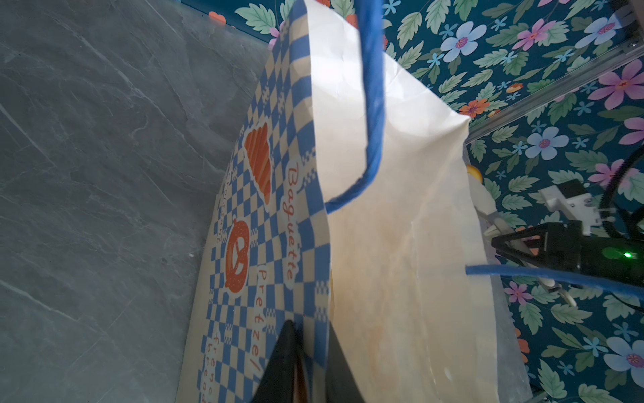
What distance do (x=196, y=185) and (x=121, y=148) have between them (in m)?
0.099

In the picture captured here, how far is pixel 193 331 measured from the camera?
24.9 cm

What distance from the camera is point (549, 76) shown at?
614 mm

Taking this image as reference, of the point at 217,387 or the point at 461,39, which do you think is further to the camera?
the point at 461,39

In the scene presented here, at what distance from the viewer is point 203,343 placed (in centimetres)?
21.3

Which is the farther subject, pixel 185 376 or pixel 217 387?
pixel 185 376

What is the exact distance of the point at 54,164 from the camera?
26.1 cm

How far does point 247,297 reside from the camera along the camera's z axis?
137mm

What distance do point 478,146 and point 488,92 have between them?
19.9cm

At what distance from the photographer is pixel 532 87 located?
0.652 meters

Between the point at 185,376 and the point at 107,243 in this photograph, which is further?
the point at 107,243

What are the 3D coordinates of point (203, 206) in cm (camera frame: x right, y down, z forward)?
(-15.5, 0.6, 32.4)

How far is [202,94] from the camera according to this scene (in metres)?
0.376

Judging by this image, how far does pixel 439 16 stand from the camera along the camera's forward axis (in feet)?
1.531

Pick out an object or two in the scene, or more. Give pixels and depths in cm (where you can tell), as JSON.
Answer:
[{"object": "blue cord handles", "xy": [373, 104]}, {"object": "paper bag", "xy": [272, 216], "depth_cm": 11.5}]

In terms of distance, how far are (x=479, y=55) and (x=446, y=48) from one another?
9.3 centimetres

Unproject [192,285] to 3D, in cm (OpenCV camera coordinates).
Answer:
(-15.3, 9.9, 28.8)

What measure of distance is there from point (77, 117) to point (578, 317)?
1.086m
